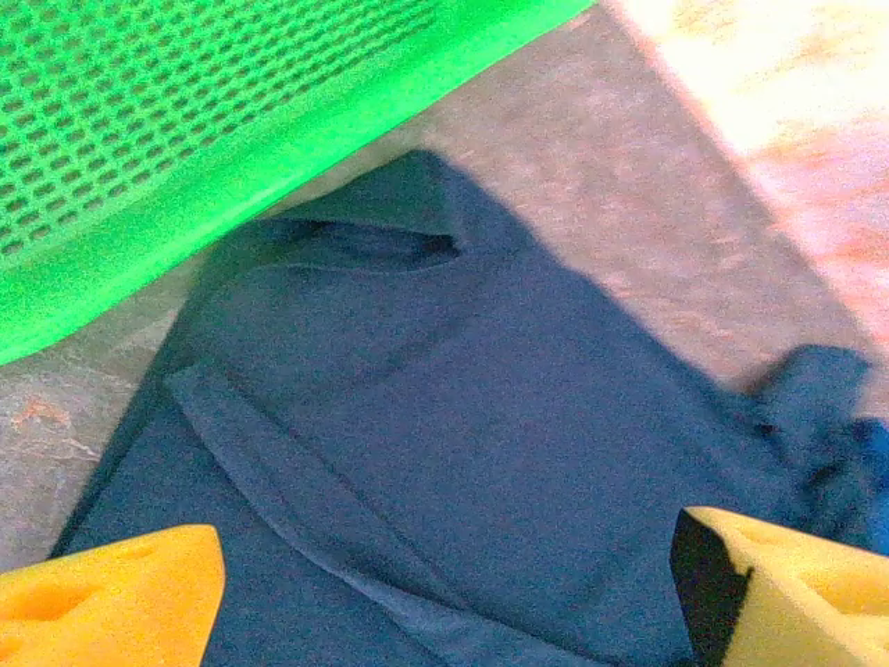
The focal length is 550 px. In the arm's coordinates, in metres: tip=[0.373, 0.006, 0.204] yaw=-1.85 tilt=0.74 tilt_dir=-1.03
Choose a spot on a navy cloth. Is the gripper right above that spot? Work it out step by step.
Navy cloth: pixel (442, 455)
Where the gripper would land: (237, 433)
Offset right in the picture ≈ 0.113 m
Offset up in the picture ≈ -0.021 m
Picture right, in the arm's axes = (cos(yaw), sin(yaw)) = (cos(-1.85), sin(-1.85)) = (-0.276, -0.961)
Picture up, in the arm's axes = (-sin(yaw), cos(yaw)) = (0.961, -0.276)
Move = offset right × picture right + offset up × picture up = 0.113 × (-0.276, -0.961) + (-0.021) × (0.961, -0.276) = (-0.051, -0.103) m
New position = tip + move = (0.373, 0.006) + (-0.051, -0.103) = (0.322, -0.097) m
Distance to move = √((-0.051)² + (-0.103)²) = 0.115 m
Lined up (within 0.02 m)? 0.115 ≥ 0.02, so no
